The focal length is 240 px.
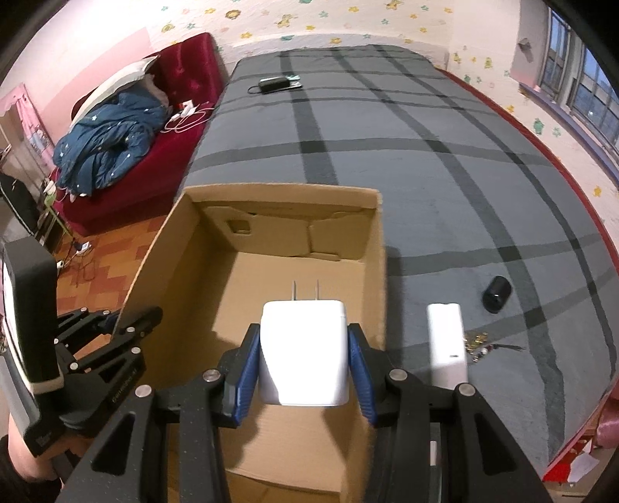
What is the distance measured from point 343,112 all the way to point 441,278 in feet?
1.711

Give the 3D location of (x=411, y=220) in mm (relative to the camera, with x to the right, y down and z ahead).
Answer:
(163, -73, 337)

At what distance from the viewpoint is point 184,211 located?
240mm

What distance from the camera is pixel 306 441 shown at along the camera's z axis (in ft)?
0.652

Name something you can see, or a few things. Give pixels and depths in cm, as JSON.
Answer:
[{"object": "white square plug-in charger", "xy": [303, 348], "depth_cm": 10.0}, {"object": "black cylinder", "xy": [496, 294], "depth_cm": 24.0}, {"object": "open brown cardboard box", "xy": [271, 270], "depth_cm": 30.7}, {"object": "grey checked bed", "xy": [445, 174], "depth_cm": 39.7}]

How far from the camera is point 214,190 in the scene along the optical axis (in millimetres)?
239

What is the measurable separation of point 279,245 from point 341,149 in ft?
0.932

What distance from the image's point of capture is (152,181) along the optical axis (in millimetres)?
961

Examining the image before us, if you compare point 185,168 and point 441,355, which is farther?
point 185,168

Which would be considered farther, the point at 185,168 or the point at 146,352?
the point at 185,168

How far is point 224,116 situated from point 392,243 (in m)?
0.625

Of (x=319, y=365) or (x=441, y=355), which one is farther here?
(x=441, y=355)

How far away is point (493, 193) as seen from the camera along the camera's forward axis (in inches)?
14.44

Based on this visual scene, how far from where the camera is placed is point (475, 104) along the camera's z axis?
62.0 cm

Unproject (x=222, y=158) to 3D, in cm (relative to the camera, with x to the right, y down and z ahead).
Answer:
(-17.9, -23.6, 45.3)

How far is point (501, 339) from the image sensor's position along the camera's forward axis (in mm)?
230

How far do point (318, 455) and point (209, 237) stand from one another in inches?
11.63

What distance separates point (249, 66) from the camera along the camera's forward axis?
0.904 meters
